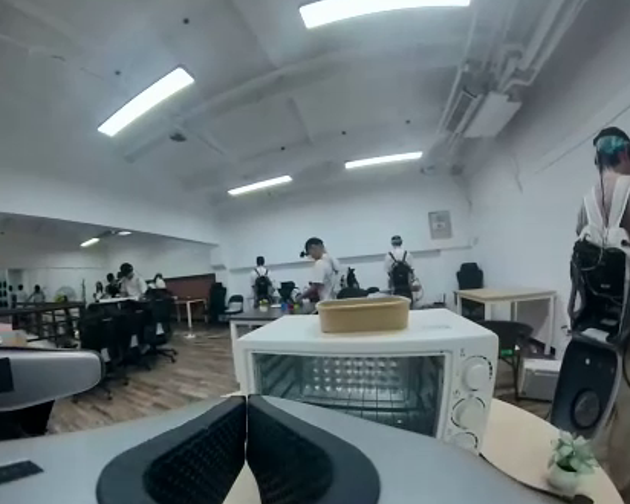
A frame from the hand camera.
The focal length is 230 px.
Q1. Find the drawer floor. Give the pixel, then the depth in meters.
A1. No drawer floor in view.

